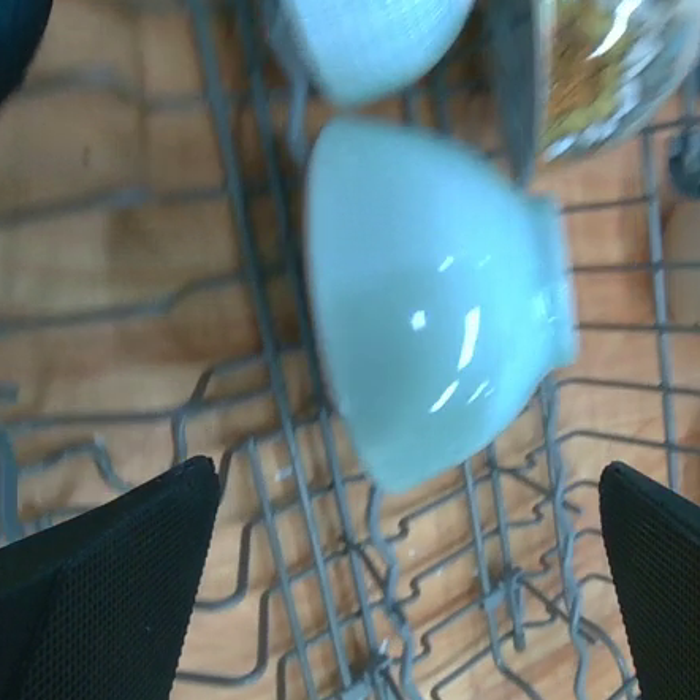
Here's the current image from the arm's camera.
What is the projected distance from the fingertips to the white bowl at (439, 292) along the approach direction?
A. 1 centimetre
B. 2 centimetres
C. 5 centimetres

C.

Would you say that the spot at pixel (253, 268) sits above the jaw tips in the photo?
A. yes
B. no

A.

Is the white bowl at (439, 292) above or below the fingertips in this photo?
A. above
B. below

A.

